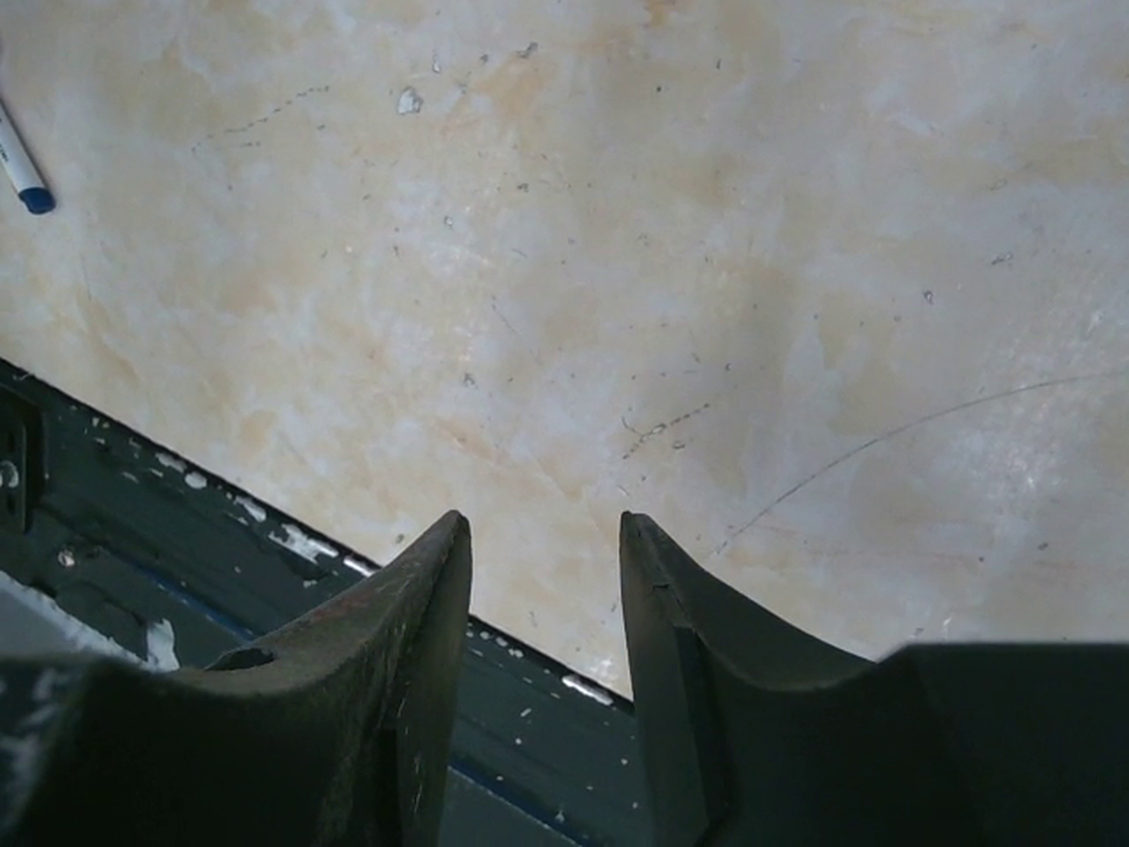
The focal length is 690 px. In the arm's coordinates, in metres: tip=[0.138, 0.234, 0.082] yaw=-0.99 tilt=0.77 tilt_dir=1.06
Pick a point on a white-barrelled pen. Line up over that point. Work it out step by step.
White-barrelled pen: pixel (29, 186)
Going straight down, the gripper lands at: (644, 450)
Gap right in the picture ≈ -0.266 m
Gap up in the picture ≈ 0.089 m
Picture right, in the arm's axes = (cos(yaw), sin(yaw)) = (cos(-0.99), sin(-0.99)) = (0.549, -0.836)
Picture up, in the arm's axes = (-sin(yaw), cos(yaw)) = (0.836, 0.549)
Move = gap right · picture right + gap up · picture up = -0.266 · (0.549, -0.836) + 0.089 · (0.836, 0.549) = (-0.072, 0.271) m
Target = tip + move = (0.138, 0.234) + (-0.072, 0.271) = (0.066, 0.505) m
Distance to move = √((-0.072)² + 0.271²) = 0.280 m
Lined up before the move (within 0.02 m)? 0.280 ≥ 0.02, so no
